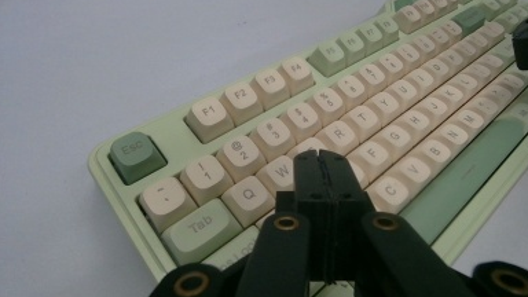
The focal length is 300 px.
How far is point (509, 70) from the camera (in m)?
0.207
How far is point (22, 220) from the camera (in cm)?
14.5
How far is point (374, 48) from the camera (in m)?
0.199
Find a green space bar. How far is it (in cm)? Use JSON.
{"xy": [435, 208], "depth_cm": 13.7}
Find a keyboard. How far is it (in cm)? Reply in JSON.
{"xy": [409, 95], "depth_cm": 17.6}
